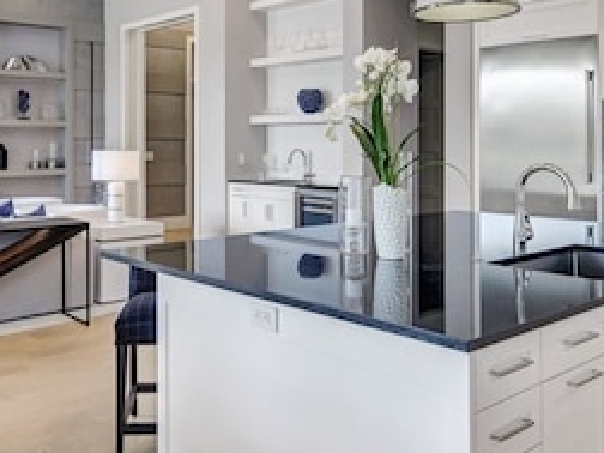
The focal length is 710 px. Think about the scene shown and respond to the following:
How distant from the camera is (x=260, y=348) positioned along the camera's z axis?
2.10 m

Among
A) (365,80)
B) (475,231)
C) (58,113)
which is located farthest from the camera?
(58,113)

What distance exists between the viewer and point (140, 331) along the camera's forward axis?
2.71 m

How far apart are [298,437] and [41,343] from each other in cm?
285

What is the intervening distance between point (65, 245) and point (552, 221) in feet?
10.7

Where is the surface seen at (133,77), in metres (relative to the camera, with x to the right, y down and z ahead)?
(-2.08, -1.82, 8.34)

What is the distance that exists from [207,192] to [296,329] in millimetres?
5298

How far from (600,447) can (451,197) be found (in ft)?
12.1

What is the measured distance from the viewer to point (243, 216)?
6.79 metres

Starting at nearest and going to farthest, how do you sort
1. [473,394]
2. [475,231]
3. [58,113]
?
[473,394] < [475,231] < [58,113]

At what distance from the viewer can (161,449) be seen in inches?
100

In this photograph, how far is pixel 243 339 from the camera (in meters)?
2.16

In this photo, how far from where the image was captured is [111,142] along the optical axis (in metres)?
8.54

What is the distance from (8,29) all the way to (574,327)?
26.7ft

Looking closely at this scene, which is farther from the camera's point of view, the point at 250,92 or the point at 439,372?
the point at 250,92

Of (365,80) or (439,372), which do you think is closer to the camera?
(439,372)

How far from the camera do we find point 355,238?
8.22 feet

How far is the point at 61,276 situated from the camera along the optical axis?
502cm

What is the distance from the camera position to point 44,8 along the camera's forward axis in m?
8.29

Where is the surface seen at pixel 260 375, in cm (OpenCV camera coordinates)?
(-13, 43, 212)

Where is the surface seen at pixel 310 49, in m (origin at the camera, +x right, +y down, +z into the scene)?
(0.06, -1.69, 6.61)

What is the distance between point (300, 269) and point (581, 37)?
3.25 meters

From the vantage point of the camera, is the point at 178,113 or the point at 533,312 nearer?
the point at 533,312
